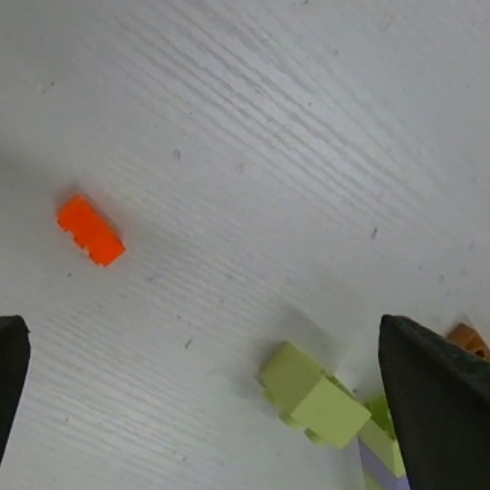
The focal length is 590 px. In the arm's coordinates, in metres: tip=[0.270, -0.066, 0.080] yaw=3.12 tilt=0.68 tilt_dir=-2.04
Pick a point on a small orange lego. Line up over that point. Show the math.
Small orange lego: at (77, 217)
Where the gripper would land: (141, 256)
Offset right in the picture ~ -0.022 m
Offset up in the picture ~ 0.018 m
Picture right, in the arm's axes = (cos(yaw), sin(yaw)) = (cos(3.12), sin(3.12)) = (-1.000, 0.022)
Picture up, in the arm's axes = (-sin(yaw), cos(yaw)) = (-0.022, -1.000)
Move = offset right * picture right + offset up * picture up = -0.022 * (-1.000, 0.022) + 0.018 * (-0.022, -1.000) = (0.022, -0.018) m
New position = tip + move = (0.270, -0.066) + (0.022, -0.018) = (0.292, -0.084) m
Length of the move = sqrt(0.022**2 + (-0.018)**2) = 0.028 m
Lined up already (within 0.02 m)? 0.028 >= 0.02, so no
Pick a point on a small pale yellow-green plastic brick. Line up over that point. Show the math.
Small pale yellow-green plastic brick: at (313, 403)
Where the gripper would land: (141, 256)
Offset right in the picture ~ 0.056 m
Offset up in the picture ~ -0.055 m
Picture right, in the arm's axes = (cos(yaw), sin(yaw)) = (cos(3.12), sin(3.12)) = (-1.000, 0.022)
Picture up, in the arm's axes = (-sin(yaw), cos(yaw)) = (-0.022, -1.000)
Move = offset right * picture right + offset up * picture up = 0.056 * (-1.000, 0.022) + (-0.055) * (-0.022, -1.000) = (-0.055, 0.056) m
New position = tip + move = (0.270, -0.066) + (-0.055, 0.056) = (0.215, -0.010) m
Length of the move = sqrt((-0.055)**2 + 0.056**2) = 0.078 m
Lined up already (within 0.02 m)? 0.078 >= 0.02, so no
